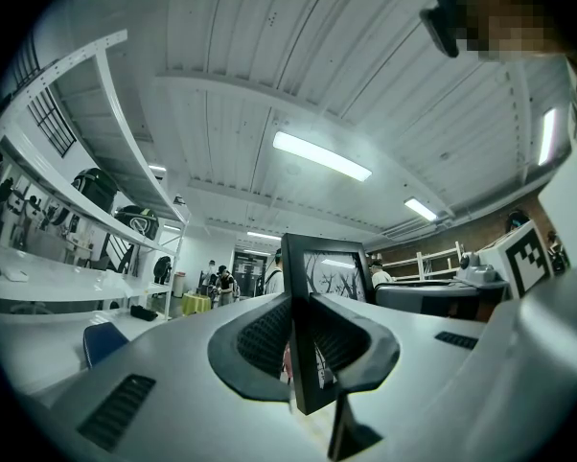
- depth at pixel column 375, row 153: 1.4m
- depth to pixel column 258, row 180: 2.5m
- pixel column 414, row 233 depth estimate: 3.3m
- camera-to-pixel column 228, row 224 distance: 4.5m
